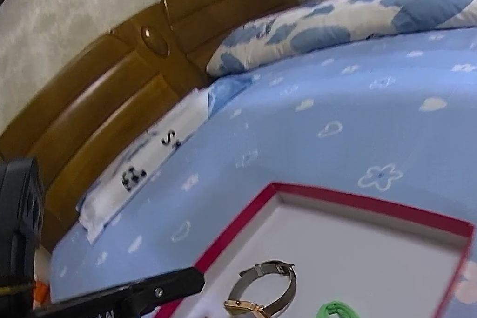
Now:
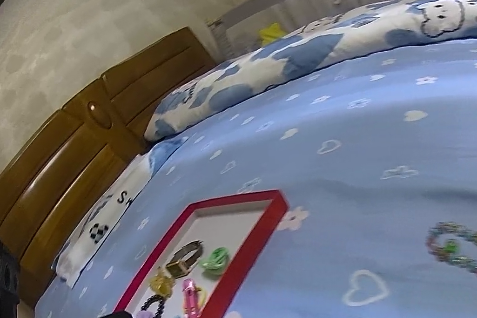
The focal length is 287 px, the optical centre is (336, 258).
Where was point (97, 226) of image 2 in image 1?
[132, 170]
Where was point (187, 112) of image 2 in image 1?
[262, 49]
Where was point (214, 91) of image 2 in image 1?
[299, 29]
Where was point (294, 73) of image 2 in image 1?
[407, 26]
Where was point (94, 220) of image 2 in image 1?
[131, 161]
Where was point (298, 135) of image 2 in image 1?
[452, 113]
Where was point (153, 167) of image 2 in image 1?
[213, 106]
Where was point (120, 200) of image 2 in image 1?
[165, 142]
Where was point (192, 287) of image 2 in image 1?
out of view
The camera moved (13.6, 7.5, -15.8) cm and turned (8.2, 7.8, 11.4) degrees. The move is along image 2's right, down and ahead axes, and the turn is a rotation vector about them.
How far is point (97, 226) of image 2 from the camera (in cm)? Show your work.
Same point in image 1: (132, 170)
Lens distortion: too large to triangulate
Estimated depth ≈ 71.7 cm
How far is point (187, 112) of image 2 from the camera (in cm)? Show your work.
Same point in image 1: (262, 49)
Lens distortion: too large to triangulate
Estimated depth ≈ 105.6 cm
